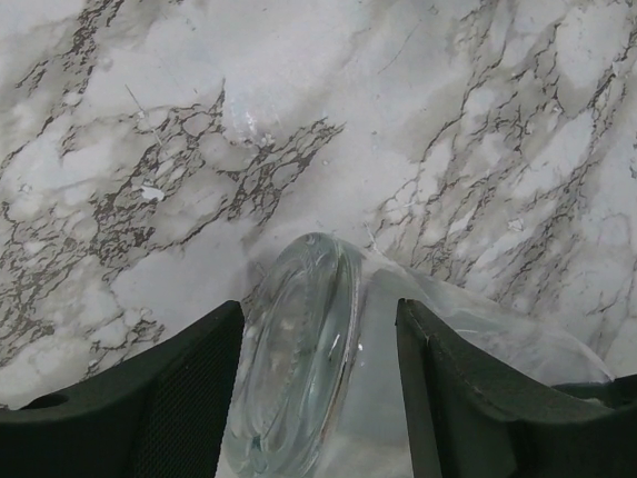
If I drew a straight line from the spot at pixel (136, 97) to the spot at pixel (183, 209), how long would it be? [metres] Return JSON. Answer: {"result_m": 0.050}
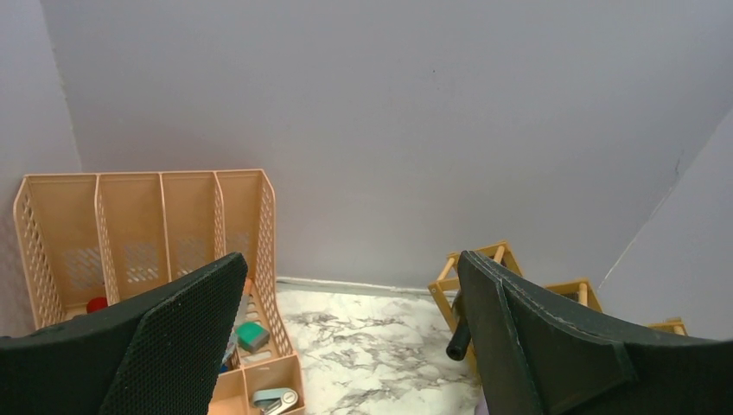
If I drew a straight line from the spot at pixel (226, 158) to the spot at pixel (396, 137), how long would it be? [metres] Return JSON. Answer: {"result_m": 0.310}
